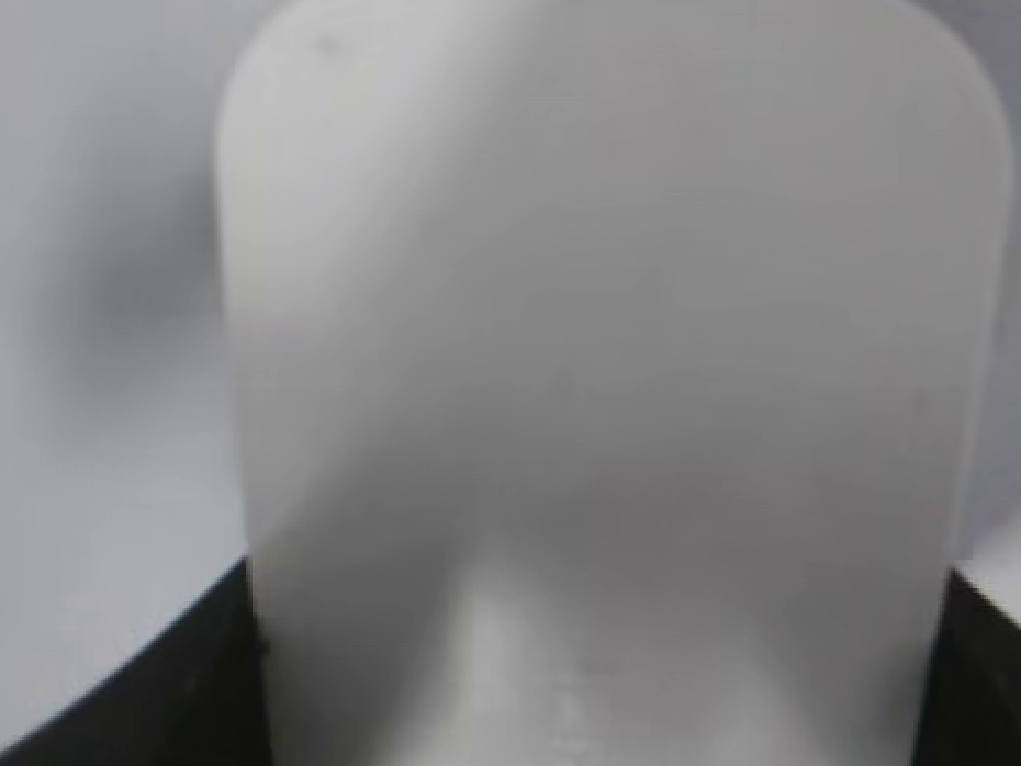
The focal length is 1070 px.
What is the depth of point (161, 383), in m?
0.125
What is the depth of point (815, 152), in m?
0.087
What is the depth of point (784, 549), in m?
0.099
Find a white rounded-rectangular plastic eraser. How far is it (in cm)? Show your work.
Pixel: (613, 264)
Edge pixels: (244, 455), (965, 455)
Size in pixels = 965 - 244 = 721 px
True size ≈ 6.4 cm
Depth = focal length * true size / size in pixels = 1070 * 6.4 / 721 = 9.5 cm
